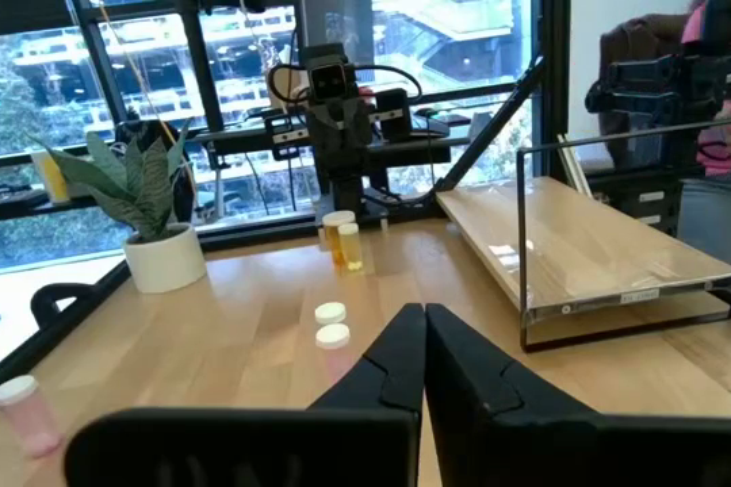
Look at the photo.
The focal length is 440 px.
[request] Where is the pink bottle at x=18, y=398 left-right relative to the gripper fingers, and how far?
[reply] 28.3 cm left
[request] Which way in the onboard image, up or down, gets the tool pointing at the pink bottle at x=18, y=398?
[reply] down
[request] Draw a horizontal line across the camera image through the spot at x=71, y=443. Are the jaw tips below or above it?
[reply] above
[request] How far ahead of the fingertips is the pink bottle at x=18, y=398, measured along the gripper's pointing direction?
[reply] 16.7 cm
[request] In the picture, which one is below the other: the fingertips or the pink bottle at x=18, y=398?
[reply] the pink bottle at x=18, y=398
